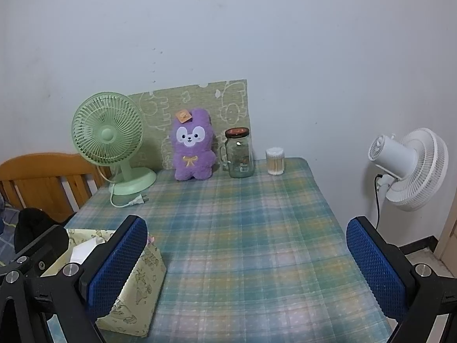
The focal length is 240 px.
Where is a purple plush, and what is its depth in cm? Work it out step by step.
Location: (192, 138)
Opposite edges: (190, 119), (197, 179)
Size in the image = √((197 - 190)² + (179 - 119)²) = 60 px
Actual size ≈ 18.6 cm
Depth = focal length · actual size / size in the image = 240 · 18.6 / 60 = 74.4 cm
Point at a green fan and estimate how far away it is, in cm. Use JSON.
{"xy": [107, 124], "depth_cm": 56.9}
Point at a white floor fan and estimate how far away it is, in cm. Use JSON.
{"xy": [414, 163], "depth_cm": 62.9}
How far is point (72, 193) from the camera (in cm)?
84.0
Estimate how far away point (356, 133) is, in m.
0.809
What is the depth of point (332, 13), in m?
0.664
